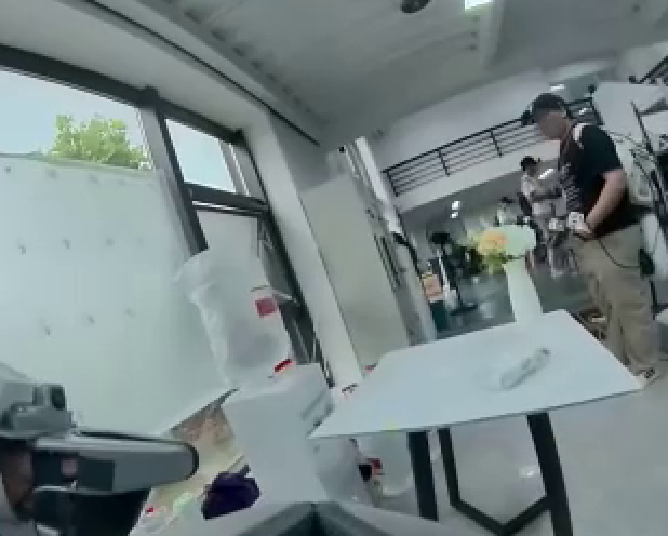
**Question:** From where this photo was taken, how far away is the pack @ <522, 364>?
**Answer:** 665 millimeters

**Question:** Figure out whether the surface at <264, 485> or the surface at <545, 381> is nearer the camera.
**Answer:** the surface at <545, 381>

**Question:** Looking at this photo, what's the depth of the surface at <141, 459>?
**Answer:** 159 millimeters

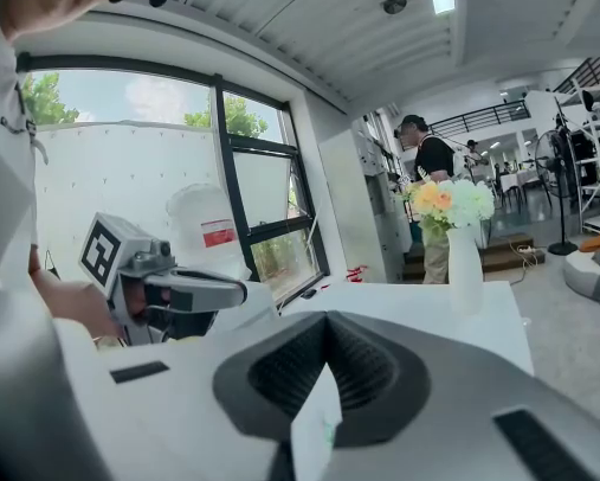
**Question:** From where this photo was taken, how far away is the surface at <311, 200>?
**Answer:** 2028 millimeters

**Question:** Figure out whether the surface at <185, 281> or the surface at <181, 241> is nearer the camera.
**Answer:** the surface at <185, 281>

**Question:** Looking at this photo, what's the depth of the surface at <392, 252>?
**Answer:** 1842 millimeters

